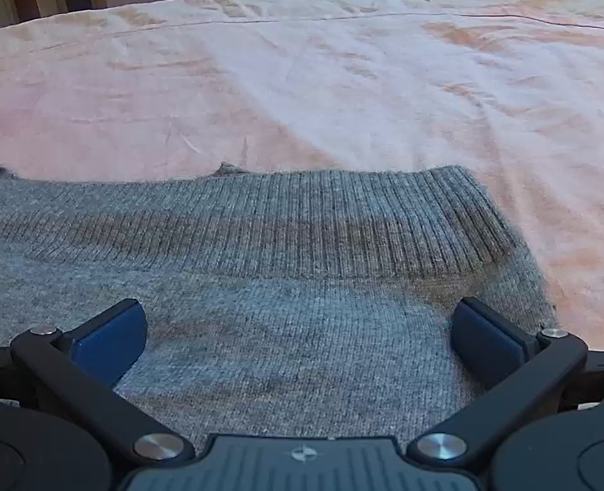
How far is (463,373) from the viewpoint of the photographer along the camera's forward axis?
4.44 inches

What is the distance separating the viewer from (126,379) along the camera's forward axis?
0.119 m

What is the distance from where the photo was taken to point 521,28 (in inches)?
13.10

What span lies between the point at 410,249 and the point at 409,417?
57 millimetres

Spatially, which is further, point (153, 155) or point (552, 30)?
point (552, 30)

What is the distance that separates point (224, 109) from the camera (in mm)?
282

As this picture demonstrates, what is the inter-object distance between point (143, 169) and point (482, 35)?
274mm

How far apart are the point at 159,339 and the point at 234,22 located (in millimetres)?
375

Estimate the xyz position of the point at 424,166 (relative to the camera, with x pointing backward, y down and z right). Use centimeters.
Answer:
(-20.8, -3.5, 5.5)

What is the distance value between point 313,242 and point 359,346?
4.4 cm

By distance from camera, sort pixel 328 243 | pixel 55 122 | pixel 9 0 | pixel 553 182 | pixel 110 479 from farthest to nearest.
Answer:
pixel 9 0 → pixel 55 122 → pixel 553 182 → pixel 328 243 → pixel 110 479

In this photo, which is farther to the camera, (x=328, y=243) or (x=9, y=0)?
(x=9, y=0)

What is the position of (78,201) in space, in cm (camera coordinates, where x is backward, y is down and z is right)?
(-19.3, -1.7, -9.8)

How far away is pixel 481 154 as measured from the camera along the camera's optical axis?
0.690ft

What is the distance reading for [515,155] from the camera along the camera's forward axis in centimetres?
20.4

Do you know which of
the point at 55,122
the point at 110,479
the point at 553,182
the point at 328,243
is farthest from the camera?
the point at 55,122

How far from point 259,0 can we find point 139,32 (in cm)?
14.3

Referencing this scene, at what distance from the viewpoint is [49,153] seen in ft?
0.888

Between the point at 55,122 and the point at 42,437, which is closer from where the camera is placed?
the point at 42,437

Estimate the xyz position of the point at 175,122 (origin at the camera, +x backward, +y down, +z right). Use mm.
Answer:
(-279, -74, -78)

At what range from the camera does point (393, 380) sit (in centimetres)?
11.6

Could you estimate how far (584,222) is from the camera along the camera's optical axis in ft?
0.539
